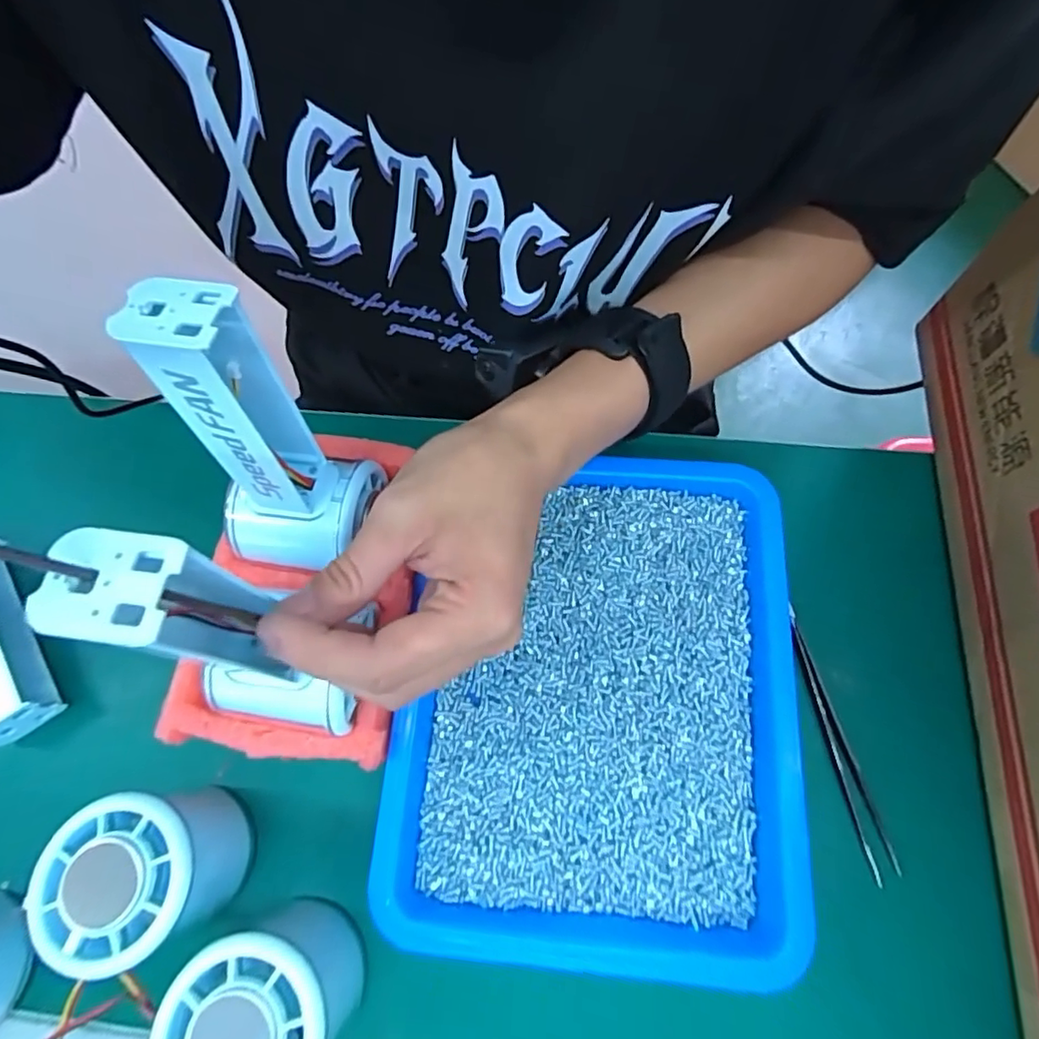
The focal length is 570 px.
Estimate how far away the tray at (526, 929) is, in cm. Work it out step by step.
Edge pixels: (610, 455), (614, 978)
Real span ~ 23.7 cm
Span in pixels = sqrt((614 - 610)**2 + (978 - 455)**2) = 523 px
Depth = focal length * real span / span in pixels = 570 * 23.7 / 523 = 25.8 cm
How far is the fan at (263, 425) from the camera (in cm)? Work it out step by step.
Edge pixels: (129, 289), (344, 550)
Real span ~ 12.2 cm
Span in pixels = sqrt((344 - 129)**2 + (550 - 289)**2) = 338 px
Depth = focal length * real span / span in pixels = 570 * 12.2 / 338 = 20.6 cm
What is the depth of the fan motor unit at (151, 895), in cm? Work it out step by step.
Edge pixels: (32, 944), (242, 804)
Real span ~ 10.0 cm
Span in pixels = sqrt((242 - 32)**2 + (944 - 804)**2) = 252 px
Depth = focal length * real span / span in pixels = 570 * 10.0 / 252 = 22.6 cm
